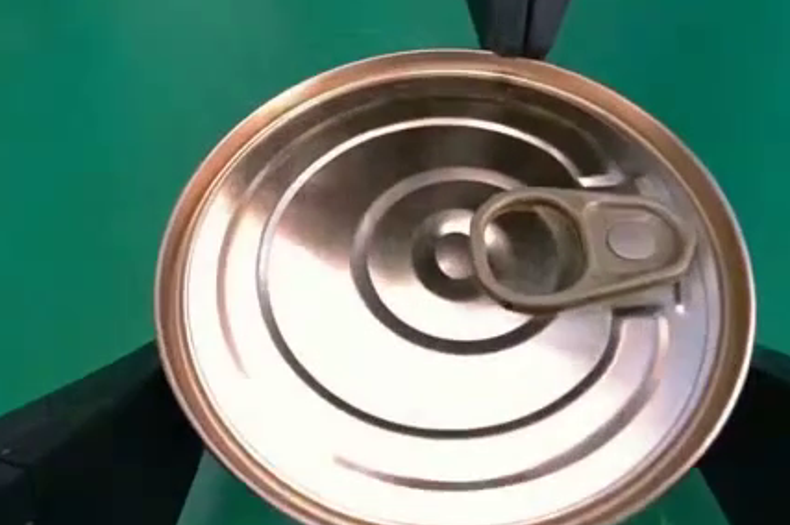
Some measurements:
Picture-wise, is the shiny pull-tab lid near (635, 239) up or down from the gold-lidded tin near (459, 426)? up
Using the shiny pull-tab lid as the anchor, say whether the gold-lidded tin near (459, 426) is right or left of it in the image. left
